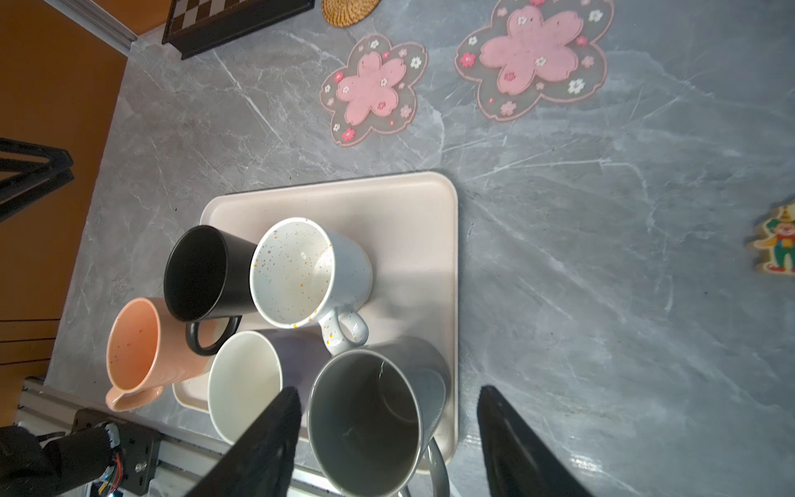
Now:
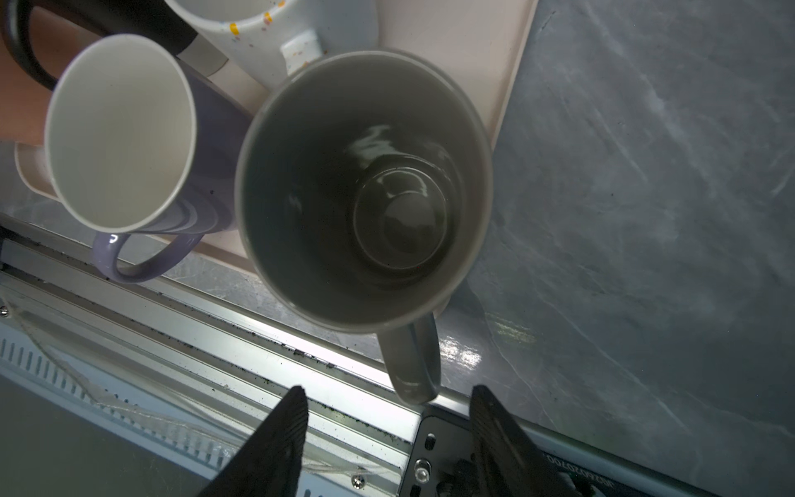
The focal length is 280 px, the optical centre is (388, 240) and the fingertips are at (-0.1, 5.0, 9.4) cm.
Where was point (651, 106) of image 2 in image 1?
[555, 267]
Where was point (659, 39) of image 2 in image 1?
[543, 225]
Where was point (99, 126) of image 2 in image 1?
[230, 378]
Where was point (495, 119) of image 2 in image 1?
[453, 300]
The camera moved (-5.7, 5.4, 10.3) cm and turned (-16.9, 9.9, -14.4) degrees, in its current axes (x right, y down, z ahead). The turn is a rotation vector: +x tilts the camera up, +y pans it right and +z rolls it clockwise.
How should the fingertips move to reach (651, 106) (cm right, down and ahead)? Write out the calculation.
In image 1: (555, 267)
Lens distortion: small
Corrected for the turn = (555, 267) rotated by (16.9, -9.9, 14.4) degrees = (494, 217)
Shift in x = 494 − 651 = -157 px
Pixels from centre = 494 − 388 = 106 px
Depth = (focal length × move right − pixels from centre × move ahead) ÷ shift = (280 × (-5.7) − 106 × 10.3) ÷ (-157) = (-1596 − 1091.8) ÷ (-157) = -2687.8 ÷ (-157) = 17.1 cm
Right of the camera ≈ 16.2 cm
Down from the camera ≈ -7.7 cm
From the fingertips = (right, down, depth) − fingertips = (16.2, -7.7, 17.1) − (-0.1, 5.0, 9.4) = (16.3, -12.7, 7.7) cm
Would closing now pinch that exact spot? no
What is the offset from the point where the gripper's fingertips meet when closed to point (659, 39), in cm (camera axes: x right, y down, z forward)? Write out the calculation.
In image 1: (543, 225)
Lens distortion: small
Corrected for the turn = (543, 225) rotated by (16.9, -9.9, 14.4) degrees = (499, 177)
Shift in x = 499 − 659 = -160 px
Pixels from centre = 499 − 388 = 111 px
Depth = (focal length × move right − pixels from centre × move ahead) ÷ shift = (280 × (-5.7) − 111 × 10.3) ÷ (-160) = (-1596 − 1143.3) ÷ (-160) = -2739.3 ÷ (-160) = 17.1 cm
Right of the camera ≈ 16.7 cm
Down from the camera ≈ -11.6 cm
From the fingertips = (right, down, depth) − fingertips = (16.7, -11.6, 17.1) − (-0.1, 5.0, 9.4) = (16.8, -16.6, 7.7) cm
Would closing now pinch that exact spot? no
